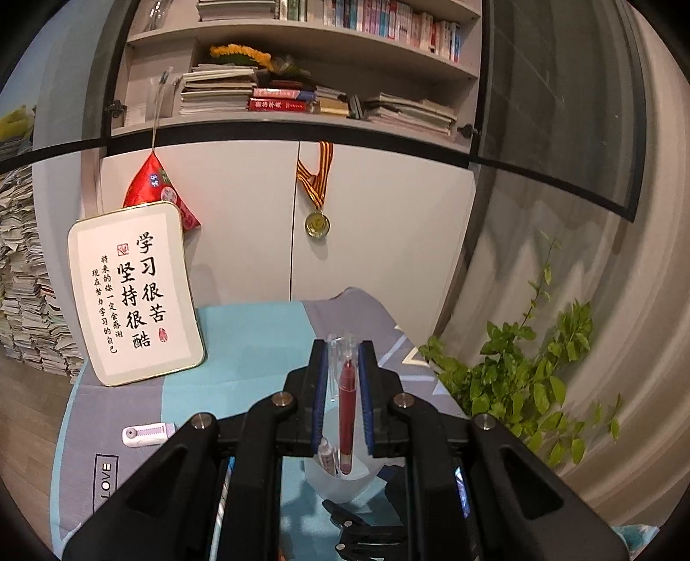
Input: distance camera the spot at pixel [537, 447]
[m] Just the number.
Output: 0.411
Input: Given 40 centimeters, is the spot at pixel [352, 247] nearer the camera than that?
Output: no
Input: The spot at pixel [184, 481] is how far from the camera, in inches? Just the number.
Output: 1.6
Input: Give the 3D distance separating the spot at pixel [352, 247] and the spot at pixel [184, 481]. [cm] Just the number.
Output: 66.9
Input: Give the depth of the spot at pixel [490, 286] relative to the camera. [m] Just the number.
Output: 0.800
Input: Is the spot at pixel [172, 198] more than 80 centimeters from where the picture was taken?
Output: no
